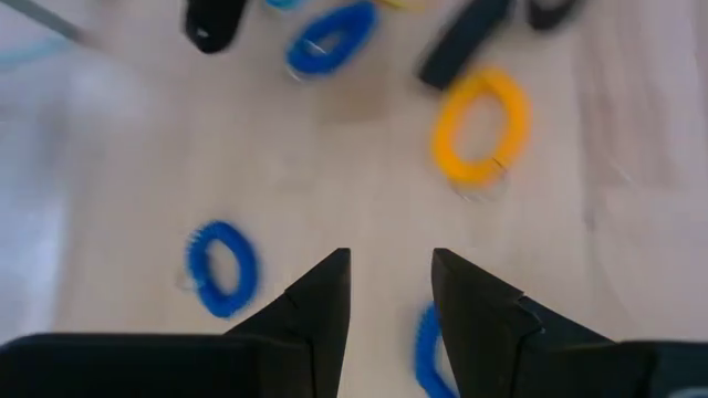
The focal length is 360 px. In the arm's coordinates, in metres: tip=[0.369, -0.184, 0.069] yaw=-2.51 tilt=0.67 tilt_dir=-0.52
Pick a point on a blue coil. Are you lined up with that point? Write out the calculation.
Blue coil: pixel (222, 303)
Going straight down, the gripper lands at: (424, 277)
Error right in the picture ~ -0.116 m
Error up in the picture ~ -0.013 m
Picture right, in the arm's axes = (cos(yaw), sin(yaw)) = (cos(-2.51), sin(-2.51)) = (-0.807, -0.590)
Picture up, in the arm's axes = (-sin(yaw), cos(yaw)) = (0.590, -0.807)
Move = error right * picture right + error up * picture up = -0.116 * (-0.807, -0.590) + (-0.013) * (0.590, -0.807) = (0.086, 0.079) m
Goal = tip + move = (0.369, -0.184) + (0.086, 0.079) = (0.455, -0.105) m
Distance to move = sqrt(0.086**2 + 0.079**2) = 0.117 m
Lined up (within 0.02 m)? 0.117 >= 0.02, so no
